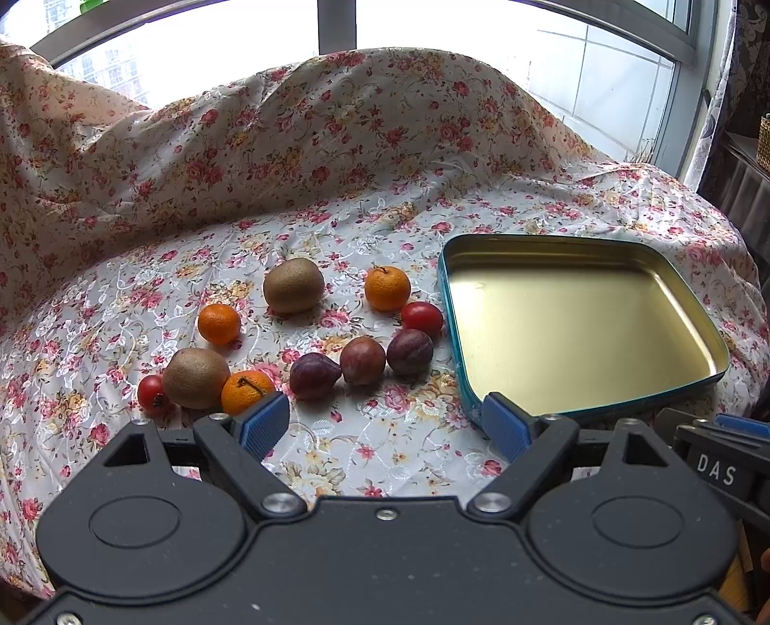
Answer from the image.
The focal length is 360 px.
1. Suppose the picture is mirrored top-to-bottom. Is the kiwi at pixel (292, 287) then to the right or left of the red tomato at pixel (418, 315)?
left
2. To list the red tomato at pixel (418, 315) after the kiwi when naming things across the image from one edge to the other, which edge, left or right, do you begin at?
left
